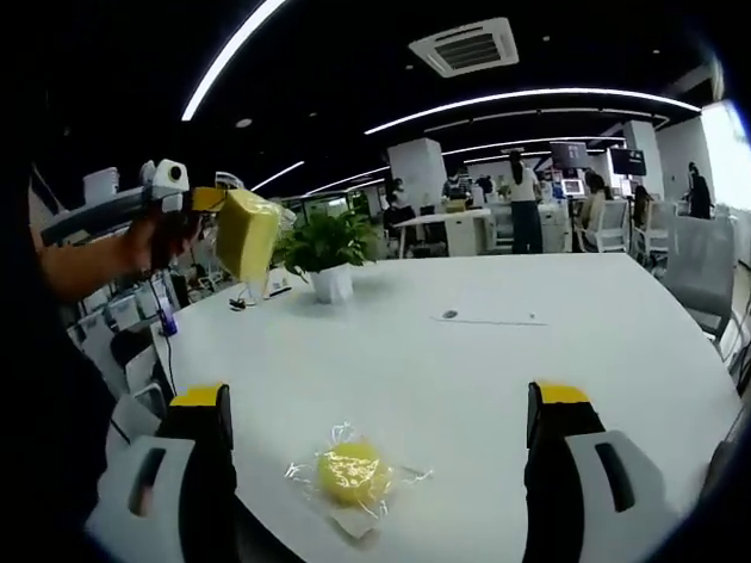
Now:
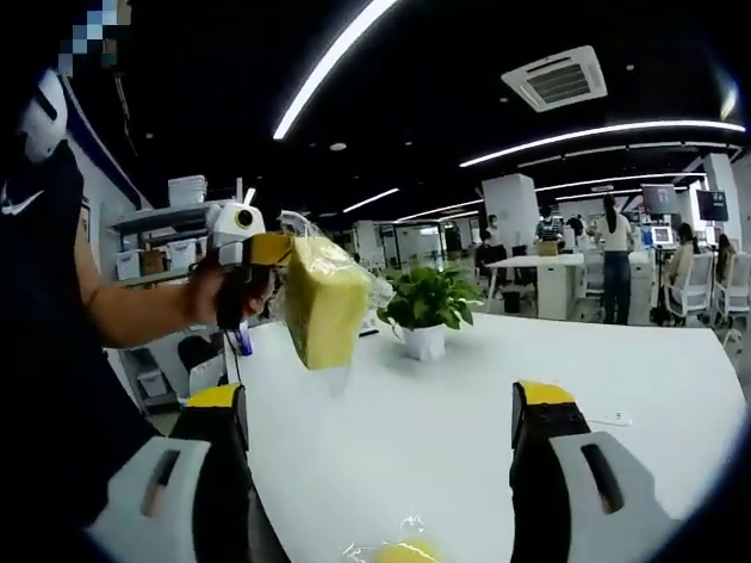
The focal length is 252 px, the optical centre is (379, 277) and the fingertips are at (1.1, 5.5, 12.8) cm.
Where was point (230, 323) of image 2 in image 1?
[161, 264]
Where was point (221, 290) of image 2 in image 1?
[153, 237]
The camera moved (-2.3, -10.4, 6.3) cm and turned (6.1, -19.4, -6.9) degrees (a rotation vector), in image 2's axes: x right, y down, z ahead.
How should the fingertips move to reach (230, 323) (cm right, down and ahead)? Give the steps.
Match in image 1: (161, 264)
Lens distortion: too large to triangulate
Depth ≈ 27.8 cm
Right of the camera ≈ -19.1 cm
Down from the camera ≈ 6.0 cm
From the fingertips = (right, down, depth) - fingertips = (-19.1, 6.0, 27.8) - (1.1, 5.5, 12.8) = (-20.2, 0.5, 15.0) cm
Would closing now pinch that exact spot? no
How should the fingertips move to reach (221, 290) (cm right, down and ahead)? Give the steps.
Match in image 1: (153, 237)
Lens distortion: too large to triangulate
Depth ≈ 27.6 cm
Right of the camera ≈ -20.3 cm
Down from the camera ≈ 1.7 cm
From the fingertips = (right, down, depth) - fingertips = (-20.3, 1.7, 27.6) - (1.1, 5.5, 12.8) = (-21.4, -3.8, 14.8) cm
Would closing now pinch that exact spot? no
